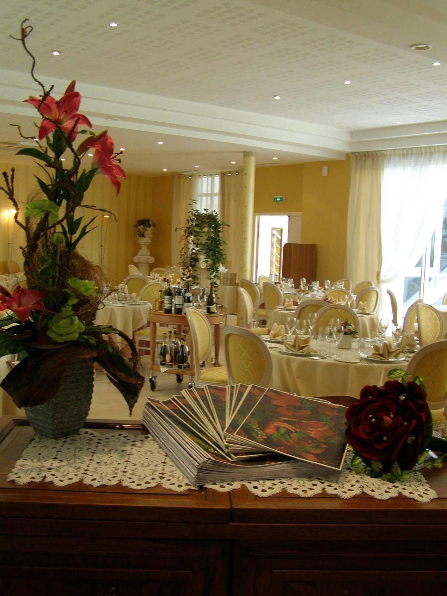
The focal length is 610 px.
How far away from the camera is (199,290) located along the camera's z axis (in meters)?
7.53

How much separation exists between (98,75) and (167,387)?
4393 mm

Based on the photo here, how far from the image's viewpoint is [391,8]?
4.81 metres

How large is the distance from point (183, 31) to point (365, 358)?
157 inches

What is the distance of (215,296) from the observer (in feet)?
25.3

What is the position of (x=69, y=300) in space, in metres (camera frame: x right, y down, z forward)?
(-0.32, 0.01, 1.27)

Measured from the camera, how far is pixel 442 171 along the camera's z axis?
425 inches

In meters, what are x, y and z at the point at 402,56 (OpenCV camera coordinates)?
(1.99, -2.68, 6.79)

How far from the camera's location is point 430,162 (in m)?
10.9

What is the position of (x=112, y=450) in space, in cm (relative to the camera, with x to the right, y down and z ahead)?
(-23, 32, 128)

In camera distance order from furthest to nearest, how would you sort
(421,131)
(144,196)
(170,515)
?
(144,196), (421,131), (170,515)

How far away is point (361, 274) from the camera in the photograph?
12087 millimetres

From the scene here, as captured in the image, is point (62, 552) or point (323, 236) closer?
point (62, 552)

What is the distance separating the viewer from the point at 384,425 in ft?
3.80

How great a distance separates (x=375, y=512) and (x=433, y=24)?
508 centimetres

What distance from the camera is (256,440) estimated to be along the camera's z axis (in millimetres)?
1180

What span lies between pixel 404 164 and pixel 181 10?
676 centimetres

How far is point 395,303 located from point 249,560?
29.1 feet

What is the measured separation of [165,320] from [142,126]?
470 cm

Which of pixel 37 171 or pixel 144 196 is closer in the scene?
pixel 37 171

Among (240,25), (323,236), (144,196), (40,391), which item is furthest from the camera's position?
(144,196)

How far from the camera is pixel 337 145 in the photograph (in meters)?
11.7

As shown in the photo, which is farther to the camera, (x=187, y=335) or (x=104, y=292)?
(x=187, y=335)
